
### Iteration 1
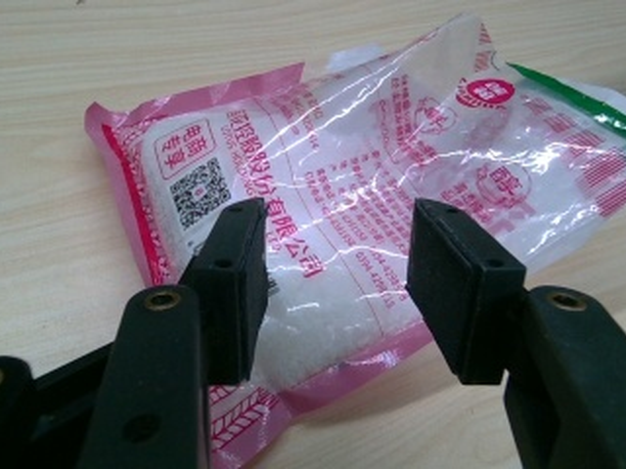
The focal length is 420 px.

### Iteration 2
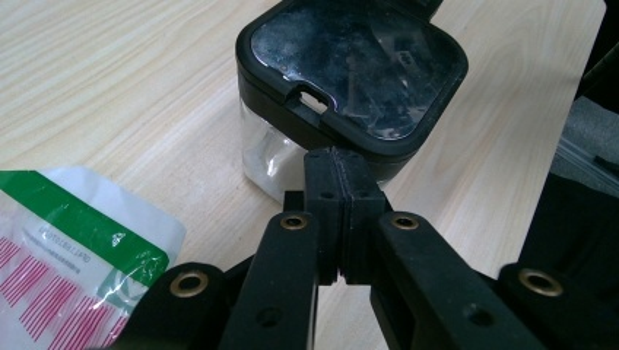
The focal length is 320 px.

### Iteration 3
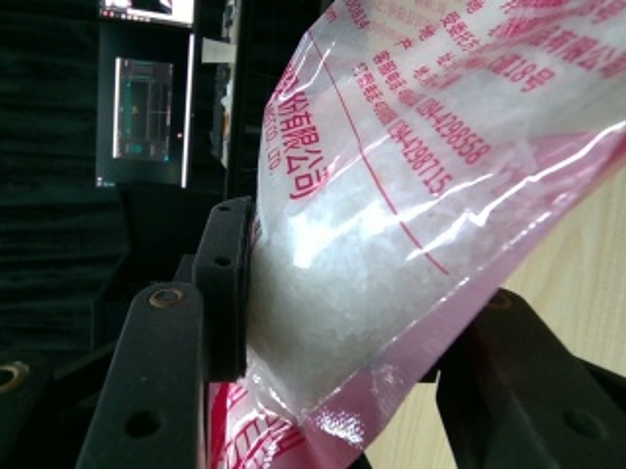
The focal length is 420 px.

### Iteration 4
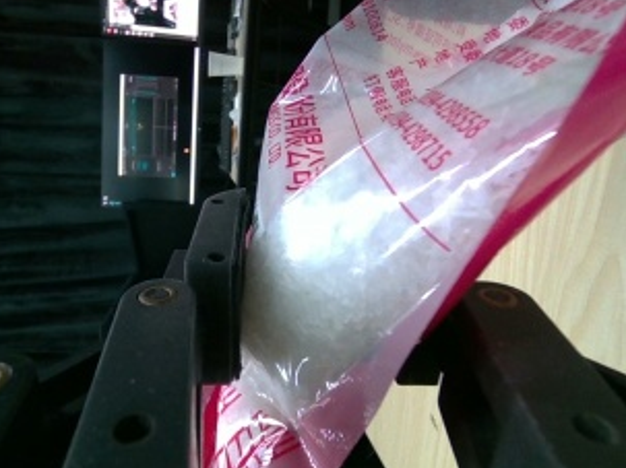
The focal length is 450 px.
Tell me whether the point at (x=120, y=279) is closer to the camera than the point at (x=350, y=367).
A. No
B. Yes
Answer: A
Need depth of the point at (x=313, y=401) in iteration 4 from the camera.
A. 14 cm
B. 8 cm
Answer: B
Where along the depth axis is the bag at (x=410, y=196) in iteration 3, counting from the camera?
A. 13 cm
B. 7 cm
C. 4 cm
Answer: B
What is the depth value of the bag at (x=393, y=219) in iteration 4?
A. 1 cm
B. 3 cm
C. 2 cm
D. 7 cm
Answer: D
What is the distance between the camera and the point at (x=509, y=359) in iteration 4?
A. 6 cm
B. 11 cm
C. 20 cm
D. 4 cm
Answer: A
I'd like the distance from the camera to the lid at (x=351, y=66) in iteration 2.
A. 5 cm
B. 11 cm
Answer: B
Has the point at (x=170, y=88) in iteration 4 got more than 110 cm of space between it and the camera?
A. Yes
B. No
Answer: A
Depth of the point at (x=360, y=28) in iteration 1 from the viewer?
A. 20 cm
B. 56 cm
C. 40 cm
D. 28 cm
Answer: D
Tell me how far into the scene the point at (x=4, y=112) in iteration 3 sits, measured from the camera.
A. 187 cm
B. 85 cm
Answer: A
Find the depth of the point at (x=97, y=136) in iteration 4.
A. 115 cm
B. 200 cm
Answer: B
